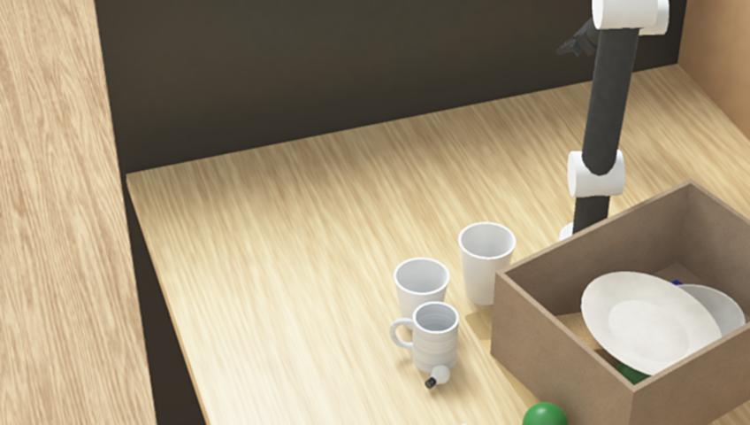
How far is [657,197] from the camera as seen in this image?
87.91 inches

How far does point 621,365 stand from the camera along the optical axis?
2104 millimetres

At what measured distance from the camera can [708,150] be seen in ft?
8.587

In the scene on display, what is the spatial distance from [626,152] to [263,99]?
67.8 cm

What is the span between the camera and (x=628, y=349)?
2086 mm

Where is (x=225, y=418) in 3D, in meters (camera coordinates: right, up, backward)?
(-0.222, -0.306, -2.098)

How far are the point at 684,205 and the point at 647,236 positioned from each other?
82mm

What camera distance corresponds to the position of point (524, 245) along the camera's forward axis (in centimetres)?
240.5

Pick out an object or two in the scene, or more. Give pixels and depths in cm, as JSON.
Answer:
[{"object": "bulb", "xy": [438, 376], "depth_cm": 213.2}]

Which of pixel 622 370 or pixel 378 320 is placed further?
pixel 378 320

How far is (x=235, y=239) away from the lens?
7.944 feet

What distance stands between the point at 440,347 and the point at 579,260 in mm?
262

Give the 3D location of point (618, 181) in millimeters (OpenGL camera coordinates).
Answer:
(390, 49, -2254)

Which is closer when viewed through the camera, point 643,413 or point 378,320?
point 643,413

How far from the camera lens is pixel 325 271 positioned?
7.728ft

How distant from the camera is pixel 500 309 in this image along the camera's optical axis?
6.965 ft

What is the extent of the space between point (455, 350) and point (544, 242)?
342 mm

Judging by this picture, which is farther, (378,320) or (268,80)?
(268,80)
